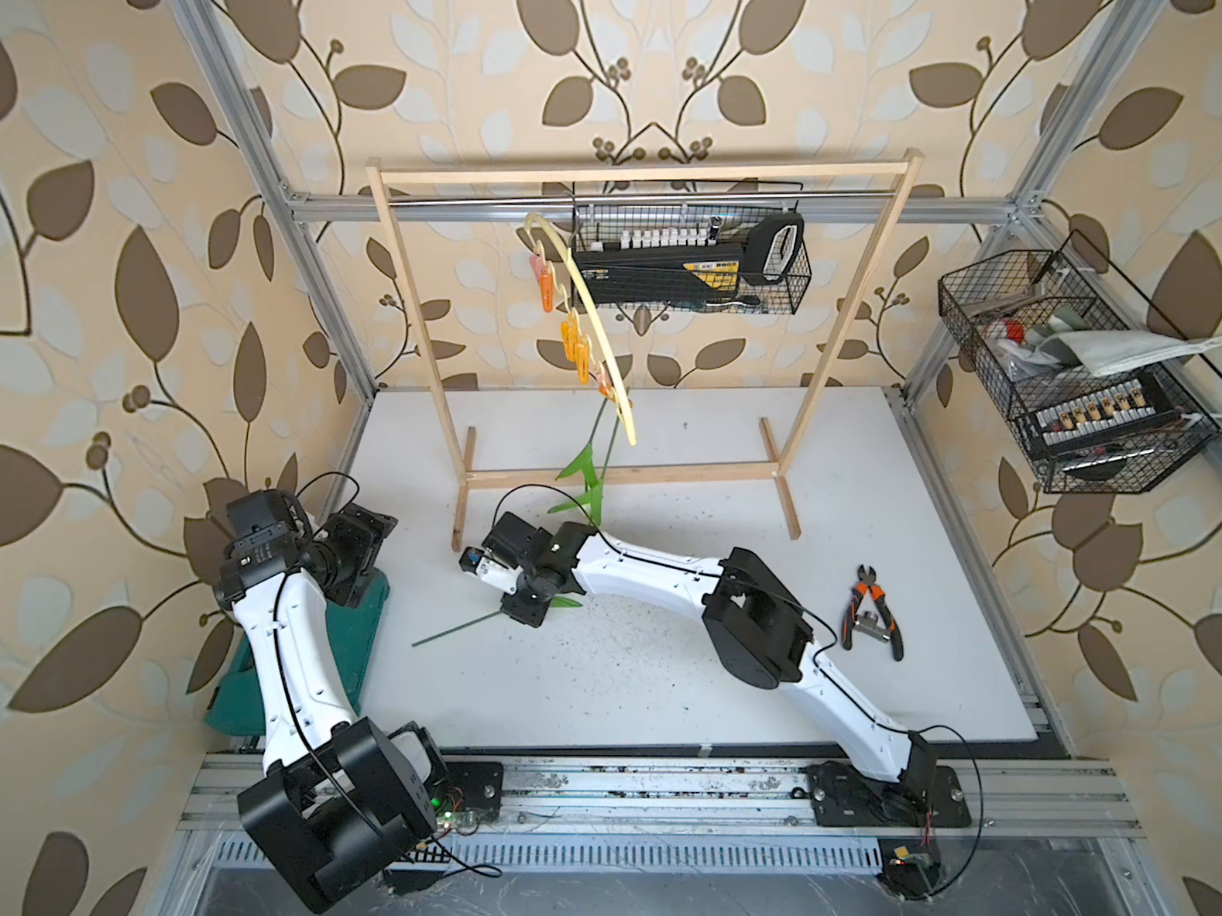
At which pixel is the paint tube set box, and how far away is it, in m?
(1137, 404), 0.661 m
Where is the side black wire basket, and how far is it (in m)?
(1097, 392), 0.700 m
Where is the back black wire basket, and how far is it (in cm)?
(685, 247), 85.1 cm
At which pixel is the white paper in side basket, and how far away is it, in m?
(1101, 353), 0.652 m
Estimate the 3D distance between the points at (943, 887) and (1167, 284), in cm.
79.2
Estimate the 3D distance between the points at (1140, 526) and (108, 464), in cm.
125.1
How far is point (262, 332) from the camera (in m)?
0.904
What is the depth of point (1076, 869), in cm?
70.3
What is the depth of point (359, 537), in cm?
70.2
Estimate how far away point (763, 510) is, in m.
1.034
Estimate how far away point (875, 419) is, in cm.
118.6
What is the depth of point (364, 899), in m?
0.687
